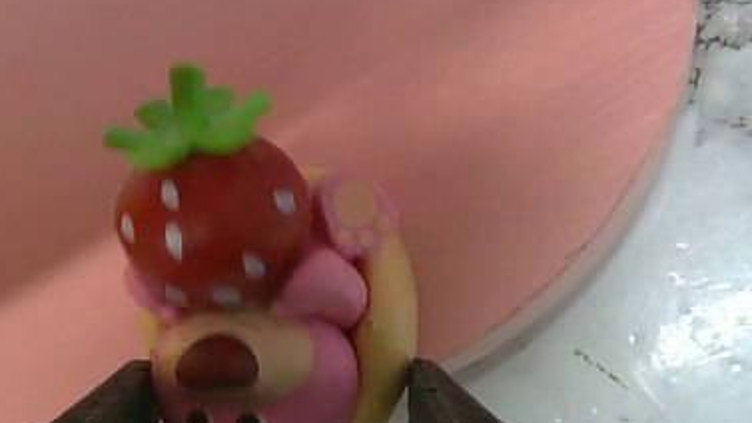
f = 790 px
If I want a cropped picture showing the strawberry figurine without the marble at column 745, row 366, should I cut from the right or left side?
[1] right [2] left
1
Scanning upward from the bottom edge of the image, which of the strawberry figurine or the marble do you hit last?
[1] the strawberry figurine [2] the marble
1
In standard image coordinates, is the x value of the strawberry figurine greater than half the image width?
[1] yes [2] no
2
